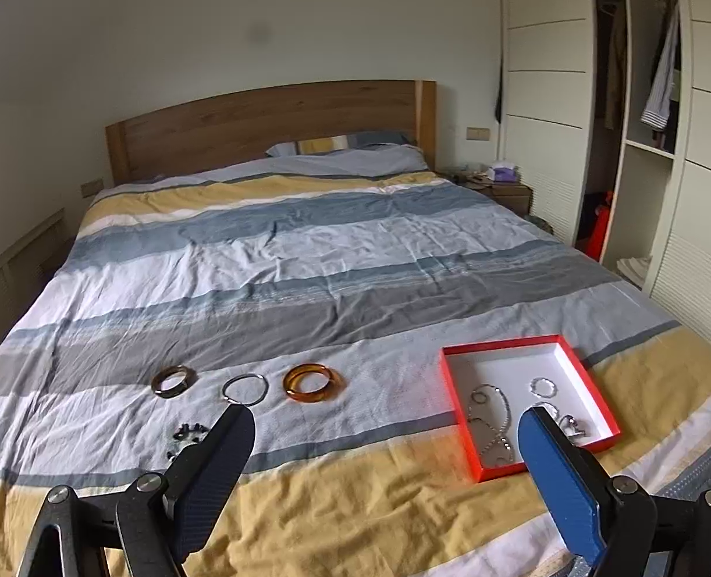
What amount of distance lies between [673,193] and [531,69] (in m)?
1.118

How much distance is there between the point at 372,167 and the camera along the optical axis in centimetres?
164.0

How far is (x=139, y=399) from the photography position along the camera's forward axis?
0.474m

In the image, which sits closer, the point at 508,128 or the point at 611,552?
the point at 611,552

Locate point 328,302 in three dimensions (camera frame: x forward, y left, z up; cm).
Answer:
(70.5, 5.3, -2.8)

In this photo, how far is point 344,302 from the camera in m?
0.696

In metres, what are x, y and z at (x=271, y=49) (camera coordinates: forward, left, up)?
(1.572, 0.475, 1.280)

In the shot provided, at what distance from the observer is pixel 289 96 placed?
168.1 centimetres

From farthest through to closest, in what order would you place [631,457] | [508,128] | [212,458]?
1. [508,128]
2. [631,457]
3. [212,458]

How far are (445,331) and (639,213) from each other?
1606 millimetres

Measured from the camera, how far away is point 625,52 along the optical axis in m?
0.999

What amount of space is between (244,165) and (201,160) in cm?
36.3

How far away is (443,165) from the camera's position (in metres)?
2.097

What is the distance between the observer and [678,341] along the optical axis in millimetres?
489

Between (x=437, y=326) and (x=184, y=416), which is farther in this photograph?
(x=437, y=326)

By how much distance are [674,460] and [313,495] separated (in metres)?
0.476

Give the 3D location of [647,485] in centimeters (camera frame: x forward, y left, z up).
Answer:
(28.0, -35.6, -24.1)

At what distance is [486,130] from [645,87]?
1.116 m

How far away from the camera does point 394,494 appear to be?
0.342 metres

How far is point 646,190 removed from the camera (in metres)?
1.339

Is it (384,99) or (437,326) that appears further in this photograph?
(384,99)

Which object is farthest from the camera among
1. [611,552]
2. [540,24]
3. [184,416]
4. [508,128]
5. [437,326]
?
[508,128]

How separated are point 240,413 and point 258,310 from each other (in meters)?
0.607
